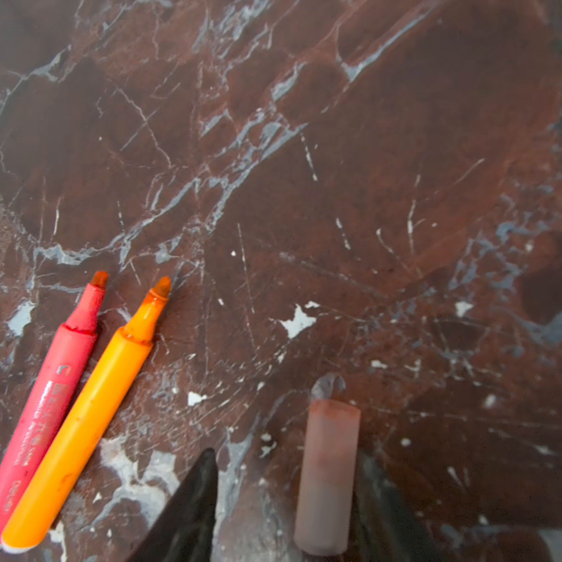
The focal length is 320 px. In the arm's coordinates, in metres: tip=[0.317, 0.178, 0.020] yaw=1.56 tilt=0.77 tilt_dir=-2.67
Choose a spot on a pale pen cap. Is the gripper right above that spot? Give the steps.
Pale pen cap: at (327, 476)
Going straight down, the gripper lands at: (293, 452)
Gap right in the picture ~ 0.013 m
Gap up in the picture ~ -0.004 m
Picture right, in the arm's axes = (cos(yaw), sin(yaw)) = (cos(1.56), sin(1.56)) = (0.011, 1.000)
Picture up, in the arm's axes = (-sin(yaw), cos(yaw)) = (-1.000, 0.011)
Move = gap right * picture right + gap up * picture up = 0.013 * (0.011, 1.000) + (-0.004) * (-1.000, 0.011) = (0.004, 0.013) m
Target = tip + move = (0.317, 0.178) + (0.004, 0.013) = (0.321, 0.191) m
Distance to move = sqrt(0.004**2 + 0.013**2) = 0.014 m
Lined up (within 0.02 m)? 0.014 < 0.02, so yes
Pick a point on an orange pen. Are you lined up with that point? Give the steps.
Orange pen: at (92, 413)
Going straight down, the gripper lands at: (293, 452)
Gap right in the picture ~ -0.081 m
Gap up in the picture ~ 0.008 m
Picture right, in the arm's axes = (cos(yaw), sin(yaw)) = (cos(1.56), sin(1.56)) = (0.011, 1.000)
Picture up, in the arm's axes = (-sin(yaw), cos(yaw)) = (-1.000, 0.011)
Move = gap right * picture right + gap up * picture up = -0.081 * (0.011, 1.000) + 0.008 * (-1.000, 0.011) = (-0.009, -0.081) m
Target = tip + move = (0.317, 0.178) + (-0.009, -0.081) = (0.308, 0.097) m
Distance to move = sqrt((-0.009)**2 + (-0.081)**2) = 0.081 m
Lined up (within 0.02 m)? 0.081 >= 0.02, so no
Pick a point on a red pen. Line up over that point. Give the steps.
Red pen: at (48, 408)
Going straight down, the gripper lands at: (293, 452)
Gap right in the picture ~ -0.109 m
Gap up in the picture ~ 0.009 m
Picture right, in the arm's axes = (cos(yaw), sin(yaw)) = (cos(1.56), sin(1.56)) = (0.011, 1.000)
Picture up, in the arm's axes = (-sin(yaw), cos(yaw)) = (-1.000, 0.011)
Move = gap right * picture right + gap up * picture up = -0.109 * (0.011, 1.000) + 0.009 * (-1.000, 0.011) = (-0.010, -0.109) m
Target = tip + move = (0.317, 0.178) + (-0.010, -0.109) = (0.307, 0.069) m
Distance to move = sqrt((-0.010)**2 + (-0.109)**2) = 0.109 m
Lined up before the move (within 0.02 m)? 0.109 >= 0.02, so no
